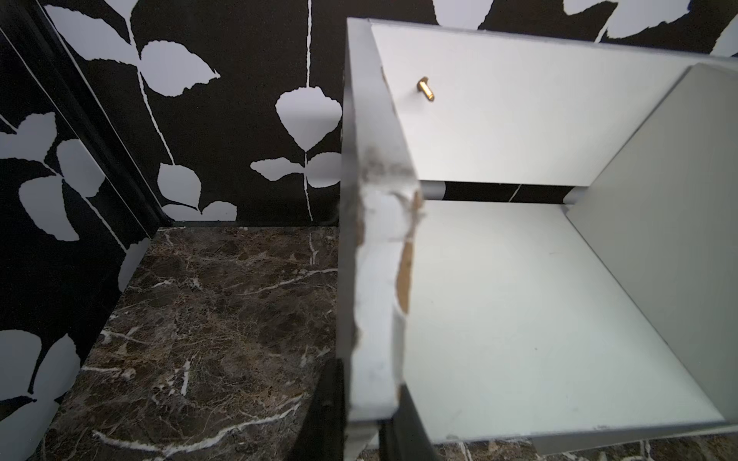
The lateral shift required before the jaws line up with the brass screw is 3.3 cm right.
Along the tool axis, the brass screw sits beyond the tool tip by 9.2 cm.
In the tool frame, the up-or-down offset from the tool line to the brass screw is 8.6 cm up.
